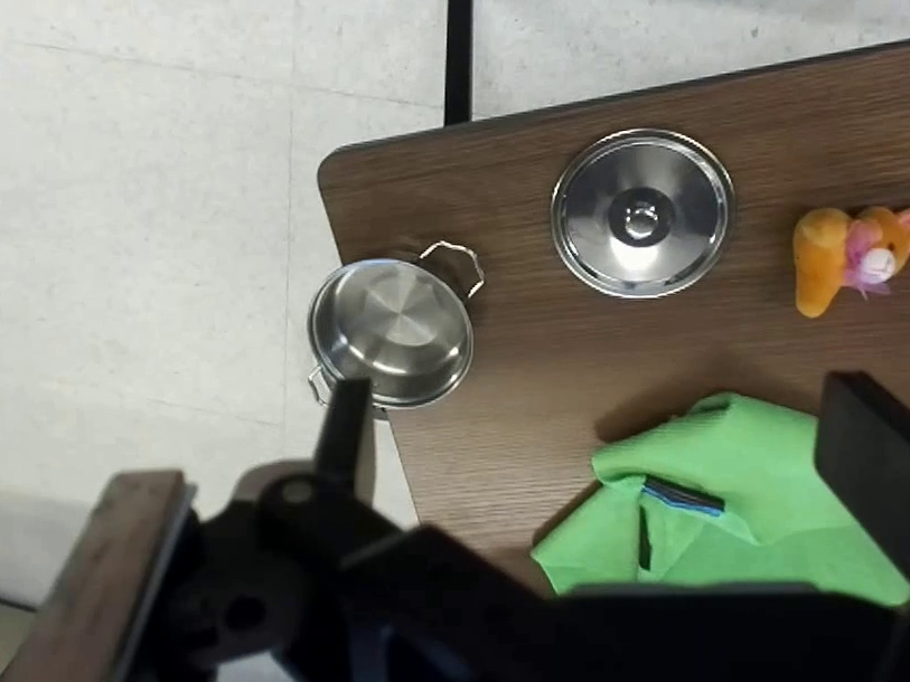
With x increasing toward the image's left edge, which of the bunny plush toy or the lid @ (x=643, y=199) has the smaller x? The bunny plush toy
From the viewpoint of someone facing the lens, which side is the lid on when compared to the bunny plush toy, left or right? Right
